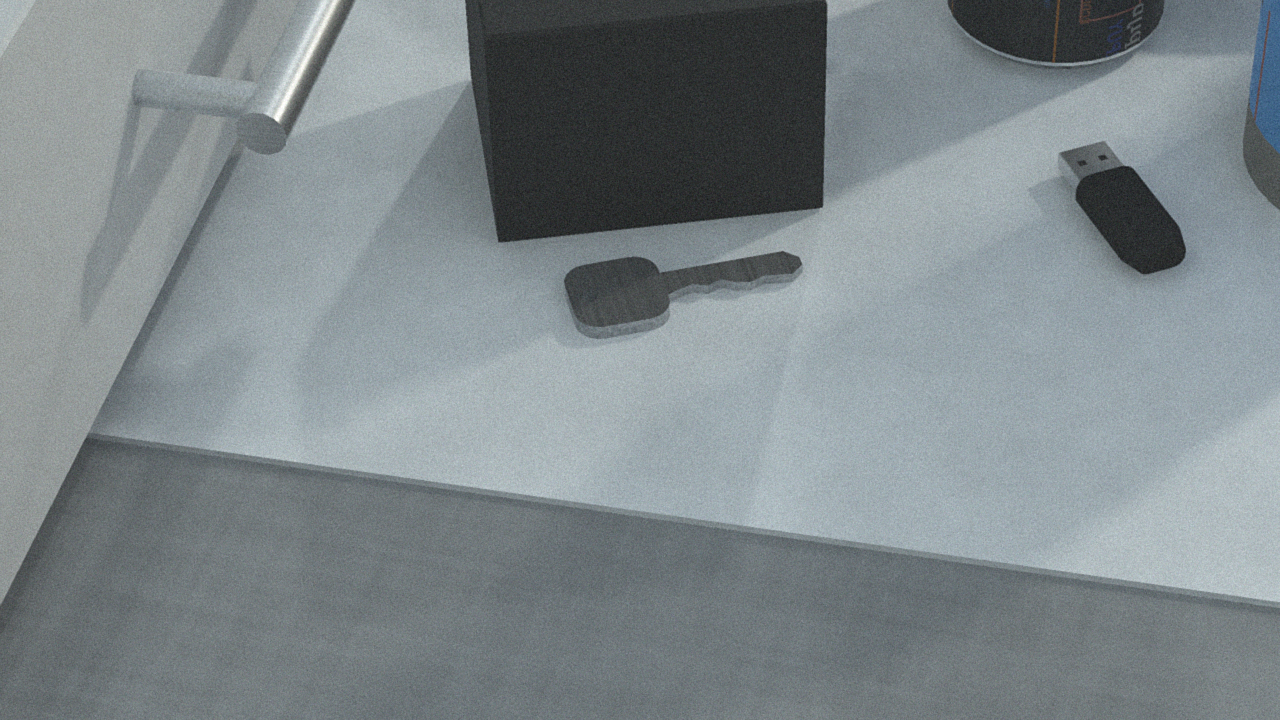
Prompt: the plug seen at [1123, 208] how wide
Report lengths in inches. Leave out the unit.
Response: 0.6

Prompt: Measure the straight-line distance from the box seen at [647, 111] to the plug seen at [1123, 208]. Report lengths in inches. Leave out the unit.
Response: 4.3

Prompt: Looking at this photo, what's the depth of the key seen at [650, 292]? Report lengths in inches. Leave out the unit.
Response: 27.4

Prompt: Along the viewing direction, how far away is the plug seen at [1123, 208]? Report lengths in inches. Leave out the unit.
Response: 27.8

